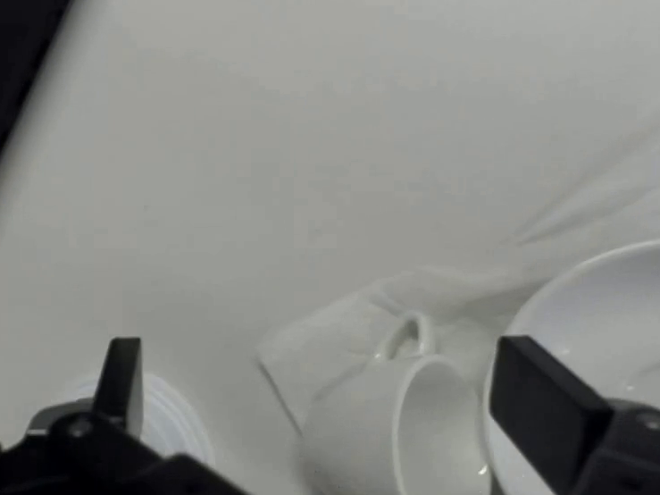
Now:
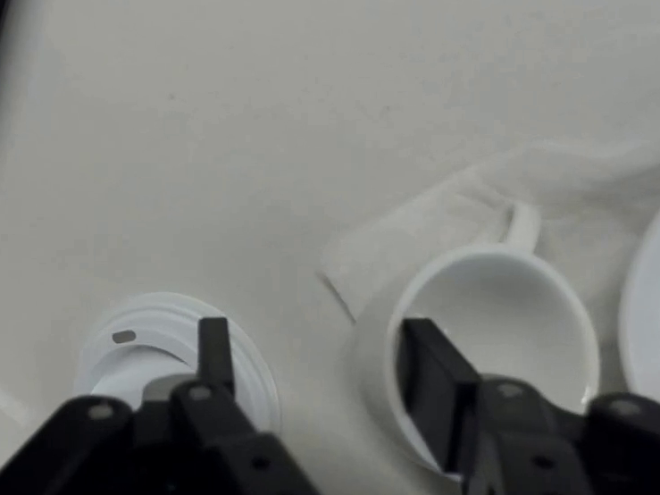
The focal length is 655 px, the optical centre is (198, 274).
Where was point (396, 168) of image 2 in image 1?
[320, 278]
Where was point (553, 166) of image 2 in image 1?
[437, 286]
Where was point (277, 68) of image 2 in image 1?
[232, 192]
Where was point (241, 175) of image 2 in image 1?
[198, 273]
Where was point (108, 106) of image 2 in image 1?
[93, 208]
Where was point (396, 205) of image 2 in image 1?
[319, 308]
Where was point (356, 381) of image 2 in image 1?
[281, 454]
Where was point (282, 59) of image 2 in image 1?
[237, 185]
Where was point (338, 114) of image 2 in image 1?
[278, 232]
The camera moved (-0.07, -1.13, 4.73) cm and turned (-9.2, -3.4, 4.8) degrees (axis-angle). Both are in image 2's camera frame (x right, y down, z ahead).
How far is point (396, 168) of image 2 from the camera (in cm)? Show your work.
Same point in image 1: (320, 278)
Lens distortion: small
Without the rotation = (320, 278) rotated by (9.2, 3.4, -4.8) degrees = (358, 159)
Disparity in x = 358 - 396 = -38 px
Pixels from centre = 358 - 198 = 160 px
Depth = (focal length × move right - pixels from centre × move ahead) / disparity = (655 × (-0.07) - 160 × 4.73) / (-38) = (-45.85 - 756.8) / (-38) = -802.65 / (-38) = 21.1 cm
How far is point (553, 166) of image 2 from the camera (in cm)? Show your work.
Same point in image 1: (437, 286)
Lens distortion: small
Without the rotation = (437, 286) rotated by (9.2, 3.4, -4.8) degrees = (481, 157)
Disparity in x = 481 - 553 = -72 px
Pixels from centre = 481 - 198 = 283 px
Depth = (focal length × move right - pixels from centre × move ahead) / disparity = (655 × (-0.07) - 283 × 4.73) / (-72) = (-45.85 - 1338.59) / (-72) = -1384.44 / (-72) = 19.2 cm
